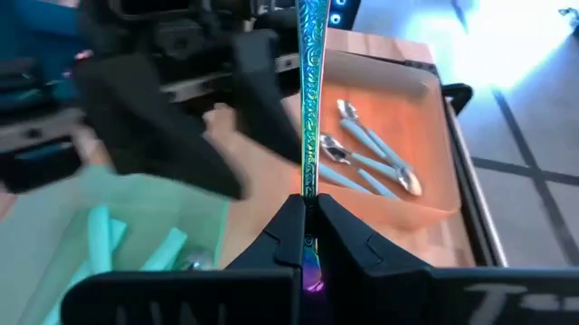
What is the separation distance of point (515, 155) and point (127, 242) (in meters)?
1.980

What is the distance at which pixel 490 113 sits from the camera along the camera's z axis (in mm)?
1862

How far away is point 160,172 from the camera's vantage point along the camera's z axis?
0.140 meters

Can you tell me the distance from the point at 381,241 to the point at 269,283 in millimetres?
43

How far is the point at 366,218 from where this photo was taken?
0.356 meters

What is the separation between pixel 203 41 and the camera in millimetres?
160

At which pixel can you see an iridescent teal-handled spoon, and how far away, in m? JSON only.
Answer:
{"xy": [310, 99], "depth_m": 0.097}

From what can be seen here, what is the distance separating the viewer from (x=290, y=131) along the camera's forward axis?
0.422ft

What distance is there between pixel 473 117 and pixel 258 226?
192.8cm

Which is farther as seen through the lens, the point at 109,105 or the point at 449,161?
the point at 449,161

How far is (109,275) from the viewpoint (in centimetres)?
3.6

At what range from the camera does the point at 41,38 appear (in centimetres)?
48.5

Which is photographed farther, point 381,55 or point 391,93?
point 381,55

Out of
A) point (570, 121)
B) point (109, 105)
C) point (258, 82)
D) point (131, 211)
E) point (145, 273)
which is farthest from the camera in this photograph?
point (570, 121)

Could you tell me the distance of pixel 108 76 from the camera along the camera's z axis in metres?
0.117

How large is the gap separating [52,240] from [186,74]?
27.8cm

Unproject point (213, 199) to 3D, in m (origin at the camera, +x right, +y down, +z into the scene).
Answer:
(-0.091, 0.045, 0.358)

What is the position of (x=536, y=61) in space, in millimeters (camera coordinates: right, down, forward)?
(1986, -806, 2320)

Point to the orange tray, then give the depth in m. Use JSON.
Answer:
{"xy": [425, 117], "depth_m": 0.453}
